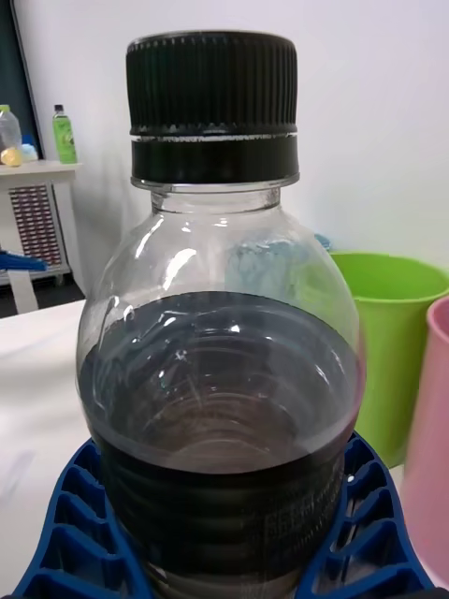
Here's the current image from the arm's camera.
Input: what is the distance from camera to the point at x=44, y=108 minus the distance to the pink bin near x=432, y=440
In meters, please.
Output: 1.990
